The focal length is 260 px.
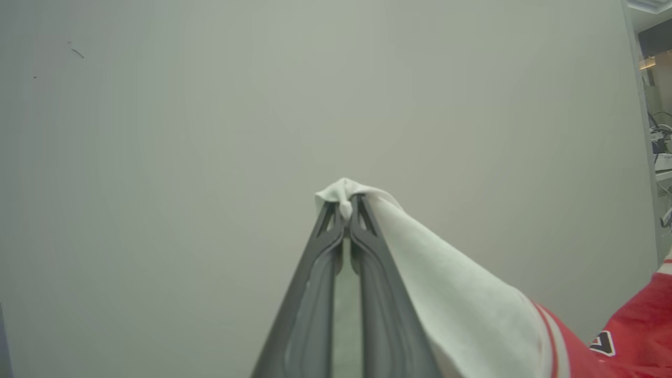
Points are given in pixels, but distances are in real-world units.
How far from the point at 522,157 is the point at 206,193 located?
1.669 feet

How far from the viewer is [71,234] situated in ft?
1.03

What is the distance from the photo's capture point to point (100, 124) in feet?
1.08

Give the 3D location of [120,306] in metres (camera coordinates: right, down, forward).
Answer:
(-0.281, 0.165, 0.320)

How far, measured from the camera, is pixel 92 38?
335 mm

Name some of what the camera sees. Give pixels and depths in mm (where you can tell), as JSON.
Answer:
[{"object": "plain pale wall", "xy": [157, 130], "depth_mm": 342}, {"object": "garment", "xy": [472, 315]}]

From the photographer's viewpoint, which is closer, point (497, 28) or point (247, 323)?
point (247, 323)

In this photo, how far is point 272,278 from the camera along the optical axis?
353mm

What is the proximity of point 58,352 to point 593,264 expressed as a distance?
0.85 metres

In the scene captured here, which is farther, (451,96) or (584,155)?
(584,155)

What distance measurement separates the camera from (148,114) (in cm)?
34.1

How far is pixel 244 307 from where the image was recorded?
345 millimetres

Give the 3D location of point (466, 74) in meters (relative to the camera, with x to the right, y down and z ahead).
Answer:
(0.222, -0.181, 0.429)

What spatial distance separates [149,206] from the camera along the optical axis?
33.3cm

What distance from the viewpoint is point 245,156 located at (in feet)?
1.18

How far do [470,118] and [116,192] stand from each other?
0.54 meters

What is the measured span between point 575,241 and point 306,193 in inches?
19.23
